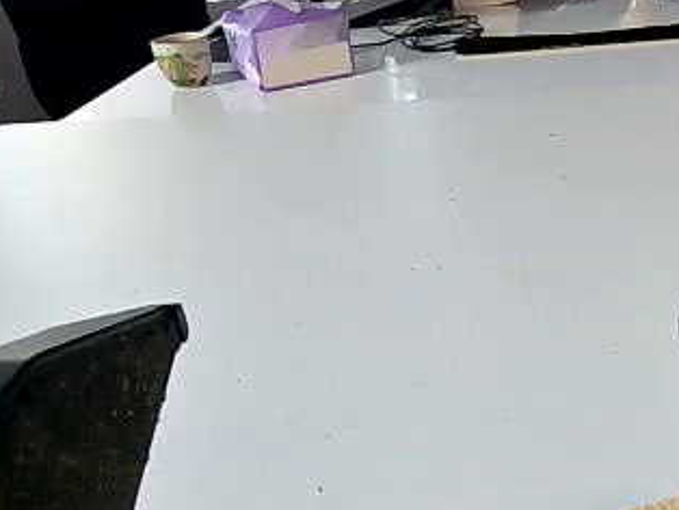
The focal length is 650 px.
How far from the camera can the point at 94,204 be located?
1.563 ft

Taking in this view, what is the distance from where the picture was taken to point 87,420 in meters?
0.078

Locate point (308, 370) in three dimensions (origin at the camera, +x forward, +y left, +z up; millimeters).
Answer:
(273, 13, -48)

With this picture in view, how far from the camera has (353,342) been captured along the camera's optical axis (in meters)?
0.287

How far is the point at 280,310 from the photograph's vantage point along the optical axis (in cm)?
31.8

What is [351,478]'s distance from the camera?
219mm

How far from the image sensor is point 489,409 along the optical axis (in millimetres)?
238

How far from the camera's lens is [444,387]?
25.3cm

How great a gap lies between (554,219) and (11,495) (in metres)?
0.339

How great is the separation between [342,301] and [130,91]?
0.558 metres

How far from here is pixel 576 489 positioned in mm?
200

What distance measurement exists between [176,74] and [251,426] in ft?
1.963

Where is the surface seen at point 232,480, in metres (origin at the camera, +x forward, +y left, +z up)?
(0.226, 0.036, -0.077)

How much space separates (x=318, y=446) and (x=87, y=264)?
21.7cm

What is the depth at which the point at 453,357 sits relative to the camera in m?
0.268

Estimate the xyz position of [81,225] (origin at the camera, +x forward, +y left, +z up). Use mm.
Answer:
(447, 166, 18)

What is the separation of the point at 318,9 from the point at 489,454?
1.903 ft
